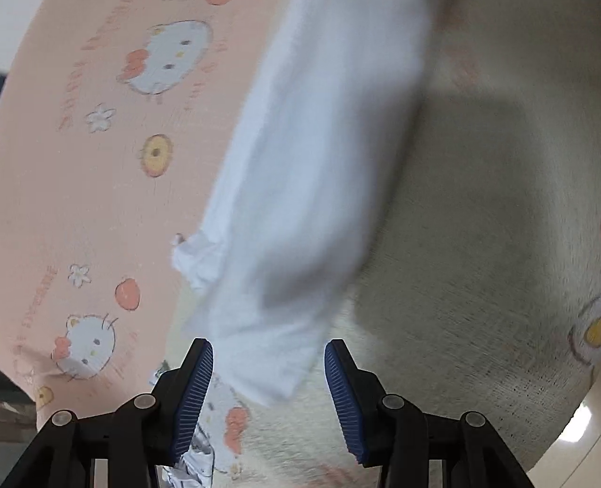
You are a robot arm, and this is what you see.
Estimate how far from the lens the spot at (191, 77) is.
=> Seen from the camera, the spot at (191, 77) lies at a depth of 14.6 in.
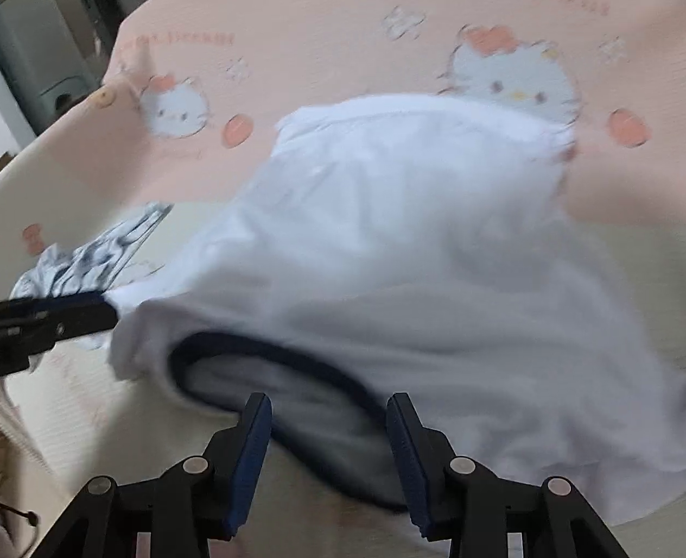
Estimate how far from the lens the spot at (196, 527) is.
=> Seen from the camera, the spot at (196, 527) lies at a depth of 2.0 in.
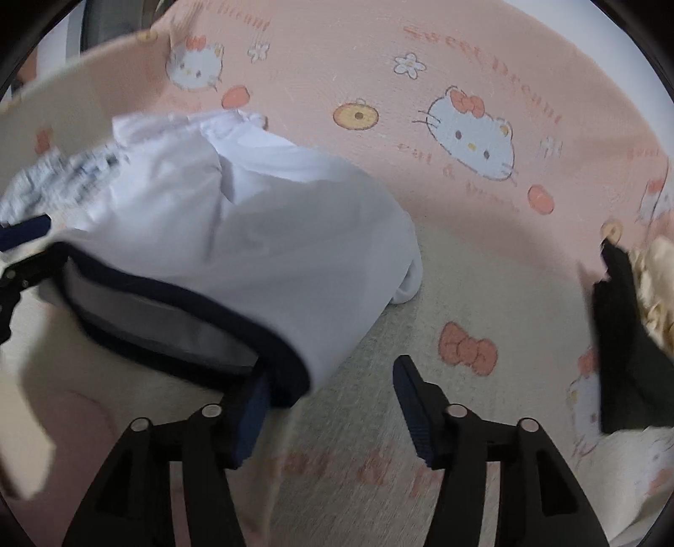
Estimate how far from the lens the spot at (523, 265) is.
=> Seen from the camera, the spot at (523, 265) lies at a depth of 8.8 in.
